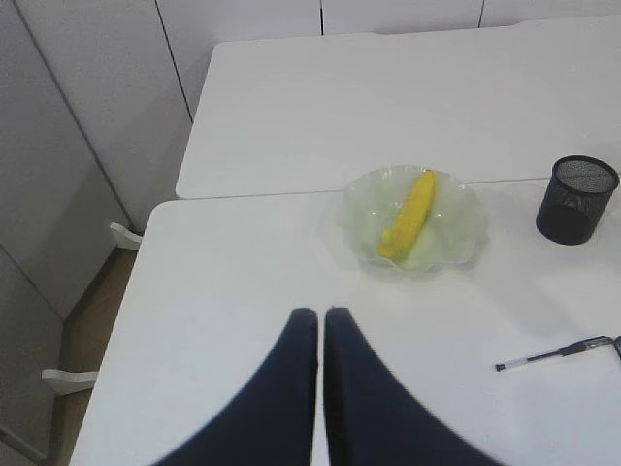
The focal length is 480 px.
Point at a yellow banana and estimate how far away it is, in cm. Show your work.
Position in the image: (398, 238)
Opposite edges: (400, 210), (423, 221)
Apparent size = √((423 - 400)² + (221 - 210)²) = 25 px
True size ≈ 3.7 cm
Distance from the camera = focal length × true size / apparent size = 480 × 3.7 / 25 = 71.0 cm
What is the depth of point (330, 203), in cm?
80.3
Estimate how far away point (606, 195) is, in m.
0.640
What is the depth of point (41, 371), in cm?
130.8
